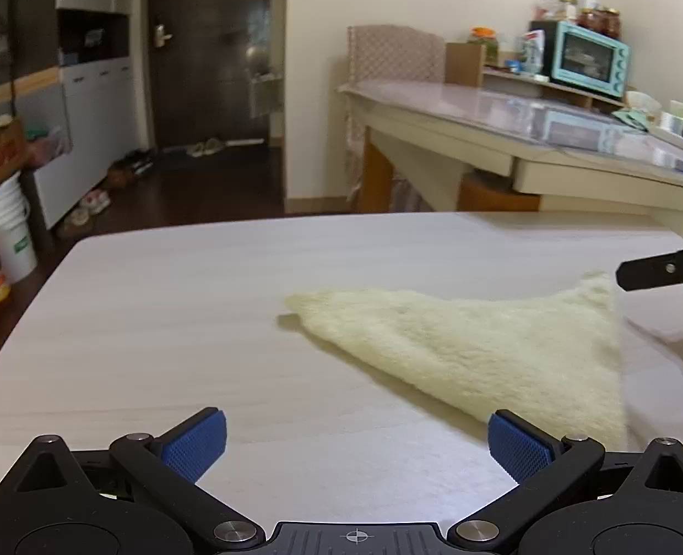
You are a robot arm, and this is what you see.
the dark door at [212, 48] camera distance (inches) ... 111.7
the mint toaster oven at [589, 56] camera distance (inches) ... 58.9
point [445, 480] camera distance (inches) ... 6.9
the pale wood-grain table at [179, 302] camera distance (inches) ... 11.8
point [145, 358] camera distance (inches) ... 9.6
